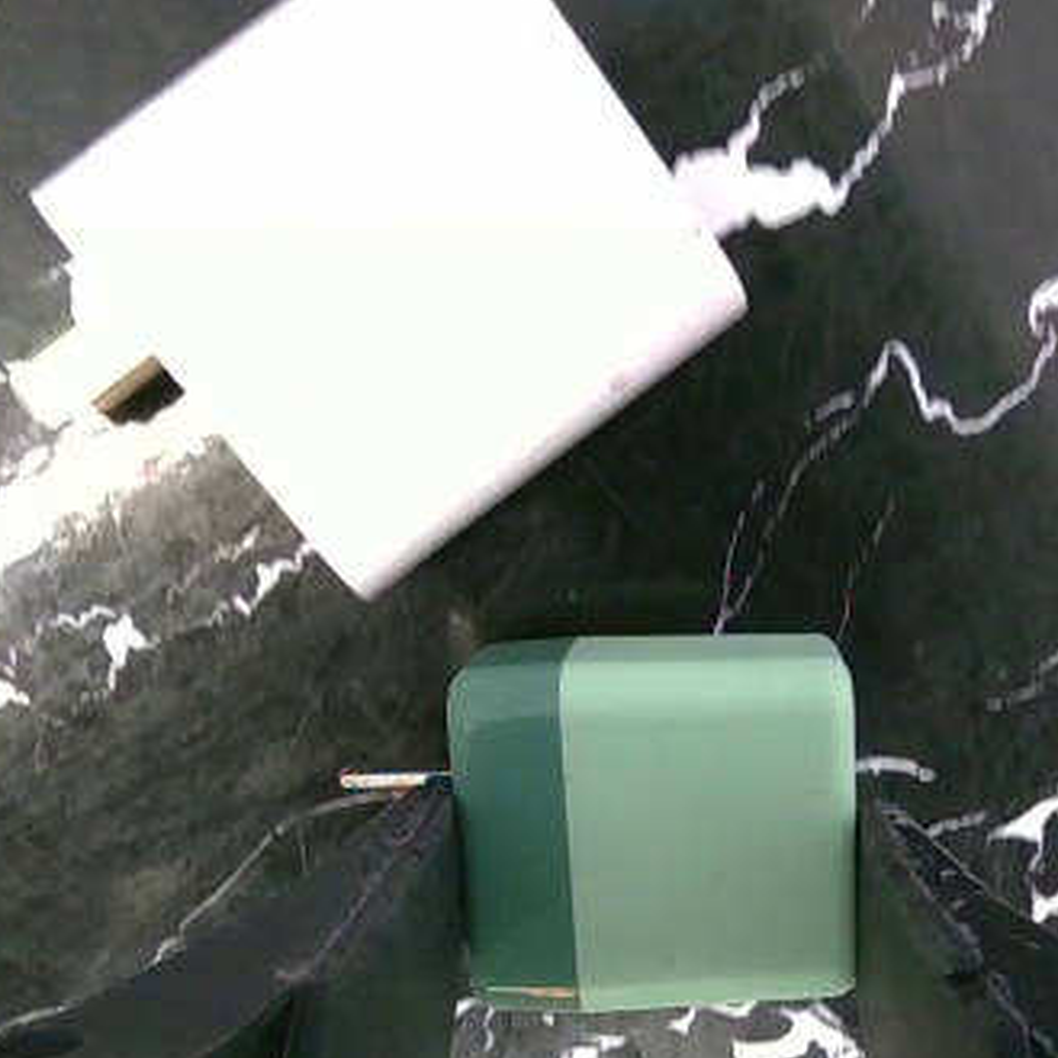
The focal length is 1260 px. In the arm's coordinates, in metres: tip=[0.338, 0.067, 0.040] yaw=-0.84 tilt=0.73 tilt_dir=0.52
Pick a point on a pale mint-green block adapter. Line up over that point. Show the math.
Pale mint-green block adapter: pixel (651, 786)
Where the gripper would land: (663, 840)
Gap right in the picture ≈ -0.003 m
Gap up in the picture ≈ 0.009 m
Picture right, in the arm's axes = (cos(yaw), sin(yaw)) = (cos(-0.84), sin(-0.84)) = (0.667, -0.745)
Picture up, in the arm's axes = (-sin(yaw), cos(yaw)) = (0.745, 0.667)
Move = gap right * picture right + gap up * picture up = -0.003 * (0.667, -0.745) + 0.009 * (0.745, 0.667) = (0.005, 0.008) m
Target = tip + move = (0.338, 0.067) + (0.005, 0.008) = (0.343, 0.075) m
Length of the move = sqrt(0.005^2 + 0.008^2) = 0.009 m
Lined up to begin with (within 0.02 m)? 0.009 < 0.02, so yes
